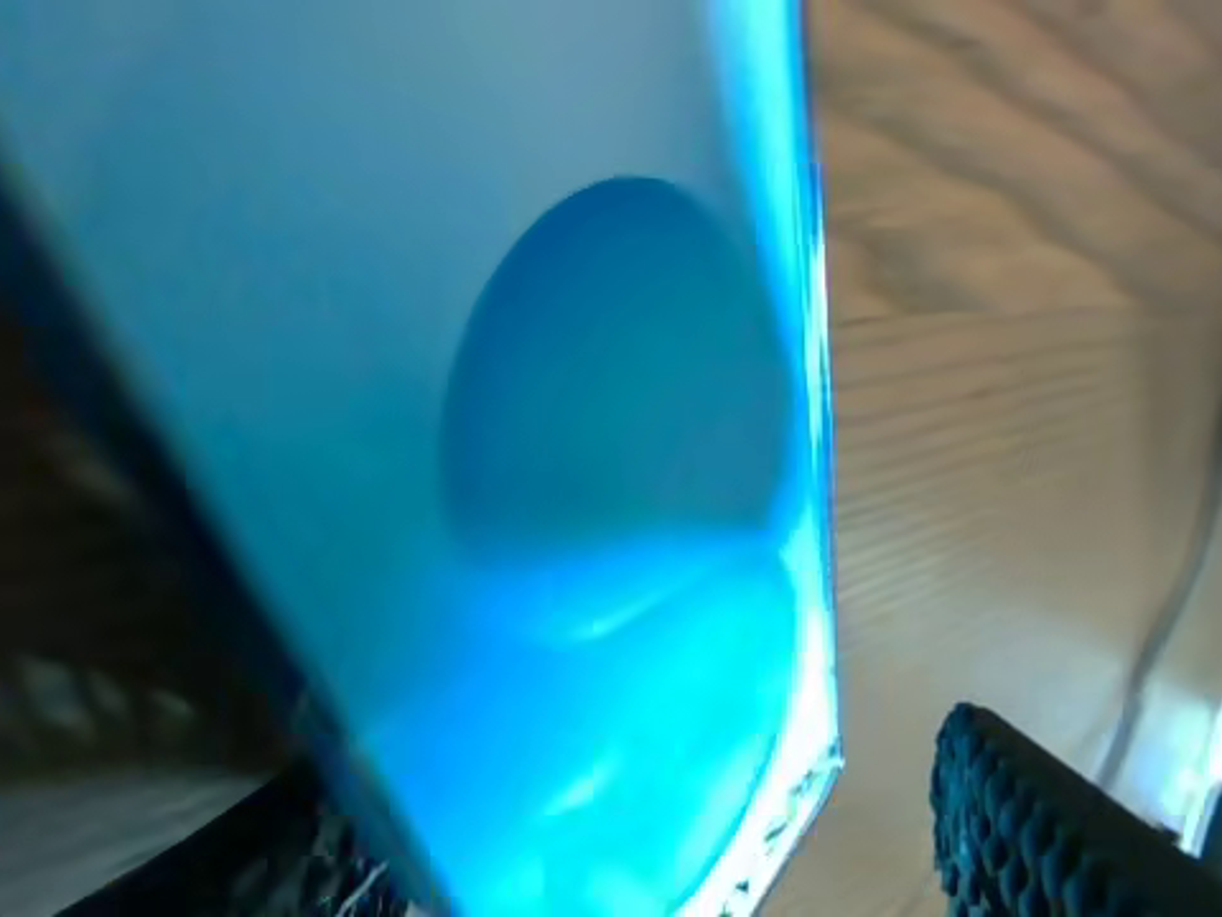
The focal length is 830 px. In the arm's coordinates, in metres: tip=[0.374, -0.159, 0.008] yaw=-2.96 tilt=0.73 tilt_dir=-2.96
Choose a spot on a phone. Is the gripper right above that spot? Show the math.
Phone: at (602, 459)
Spot straight below the gripper: (632, 716)
Gap right in the image ≈ 0.000 m
Gap up in the image ≈ 0.034 m
Image right, in the arm's axes = (cos(yaw), sin(yaw)) = (cos(-2.96), sin(-2.96)) = (-0.984, -0.181)
Image up, in the arm's axes = (-sin(yaw), cos(yaw)) = (0.181, -0.984)
Move = gap right · image right + gap up · image up = 0.000 · (-0.984, -0.181) + 0.034 · (0.181, -0.984) = (0.006, -0.033) m
Goal = tip + move = (0.374, -0.159) + (0.006, -0.033) = (0.380, -0.192) m
Distance to move = √(0.006² + (-0.033)²) = 0.034 m
Lined up (within 0.02 m)? 0.034 ≥ 0.02, so no
